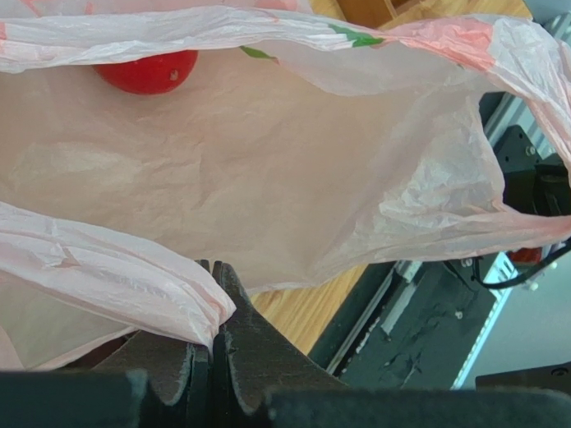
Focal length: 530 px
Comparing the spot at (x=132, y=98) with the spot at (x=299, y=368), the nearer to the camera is the spot at (x=299, y=368).
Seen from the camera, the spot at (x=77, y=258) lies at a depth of 9.5 cm.
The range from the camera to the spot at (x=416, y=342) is 53.1 cm.
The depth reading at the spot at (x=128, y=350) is 8.4 cm.
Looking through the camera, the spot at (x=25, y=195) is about 31.0 cm away.
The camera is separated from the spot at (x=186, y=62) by 36.0 cm.
